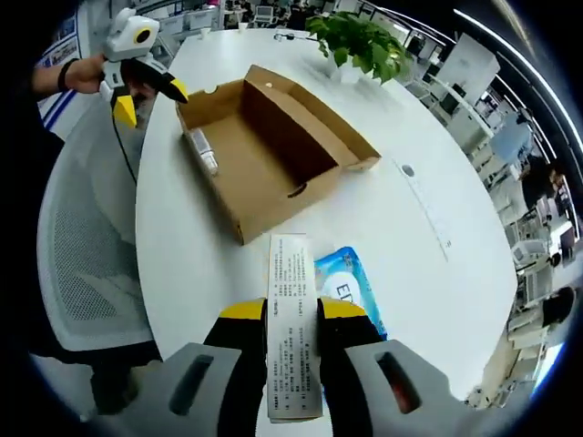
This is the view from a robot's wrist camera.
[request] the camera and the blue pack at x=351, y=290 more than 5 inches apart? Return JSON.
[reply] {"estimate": true}
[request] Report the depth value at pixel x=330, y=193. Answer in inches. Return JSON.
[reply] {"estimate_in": 13.0}
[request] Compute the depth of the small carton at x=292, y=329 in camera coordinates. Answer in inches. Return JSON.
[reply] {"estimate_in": 3.4}
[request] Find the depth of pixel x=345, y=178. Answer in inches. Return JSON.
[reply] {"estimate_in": 14.0}
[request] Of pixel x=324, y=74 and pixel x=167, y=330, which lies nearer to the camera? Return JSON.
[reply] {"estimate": "pixel x=167, y=330"}
